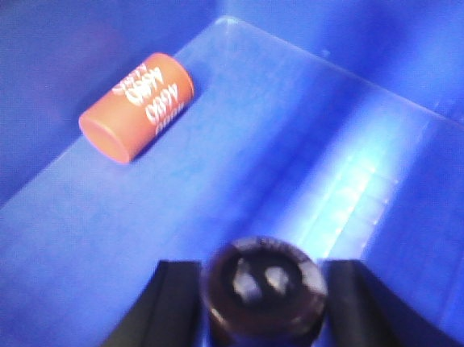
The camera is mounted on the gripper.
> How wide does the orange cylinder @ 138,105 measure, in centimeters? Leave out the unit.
4.8
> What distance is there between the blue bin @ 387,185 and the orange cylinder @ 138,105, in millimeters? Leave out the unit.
209
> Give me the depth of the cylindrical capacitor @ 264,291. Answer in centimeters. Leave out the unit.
9.2
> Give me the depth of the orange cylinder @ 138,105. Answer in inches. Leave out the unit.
12.2
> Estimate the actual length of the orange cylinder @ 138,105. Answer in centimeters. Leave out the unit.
9.3
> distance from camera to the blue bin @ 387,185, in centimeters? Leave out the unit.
34.2
